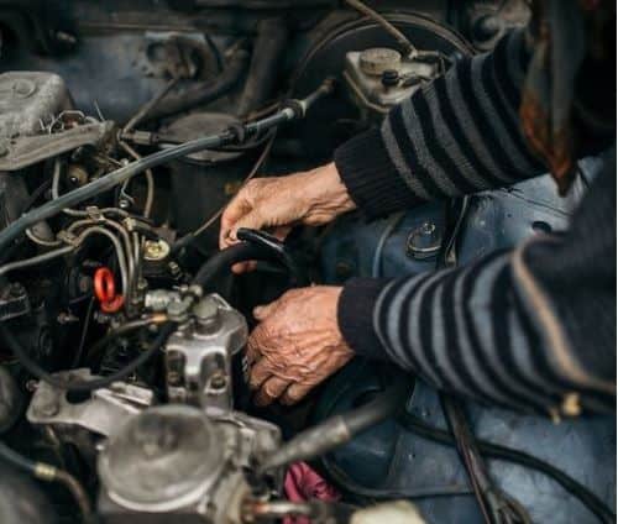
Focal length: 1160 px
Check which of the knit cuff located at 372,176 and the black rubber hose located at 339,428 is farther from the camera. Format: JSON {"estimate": "knit cuff"}
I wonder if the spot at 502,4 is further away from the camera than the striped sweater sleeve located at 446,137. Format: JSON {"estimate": true}
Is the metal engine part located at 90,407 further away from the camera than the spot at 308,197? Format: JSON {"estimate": false}
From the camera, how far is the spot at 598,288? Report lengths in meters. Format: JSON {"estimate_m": 1.086}
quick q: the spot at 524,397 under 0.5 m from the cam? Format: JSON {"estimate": false}
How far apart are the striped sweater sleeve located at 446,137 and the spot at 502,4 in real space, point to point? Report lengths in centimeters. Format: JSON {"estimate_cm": 40.1}
